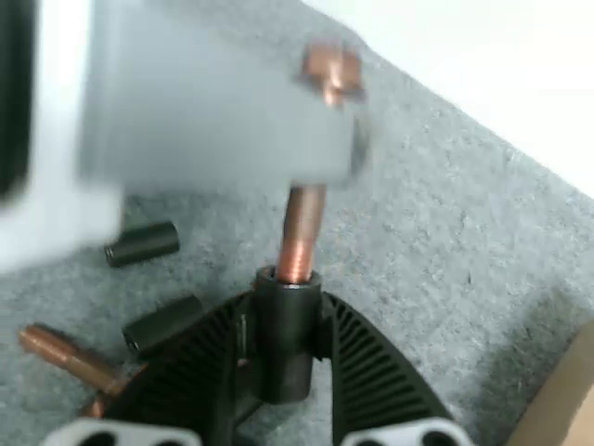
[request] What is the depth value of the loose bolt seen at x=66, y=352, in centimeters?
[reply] 16.6 centimeters
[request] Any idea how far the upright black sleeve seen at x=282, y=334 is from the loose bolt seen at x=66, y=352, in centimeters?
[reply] 10.4 centimeters
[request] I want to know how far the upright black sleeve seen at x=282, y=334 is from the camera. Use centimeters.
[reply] 11.4 centimeters
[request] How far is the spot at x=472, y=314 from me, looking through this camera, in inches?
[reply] 10.0 inches
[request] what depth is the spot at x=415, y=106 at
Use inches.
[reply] 16.2 inches
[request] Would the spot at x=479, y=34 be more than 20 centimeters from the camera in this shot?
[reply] yes
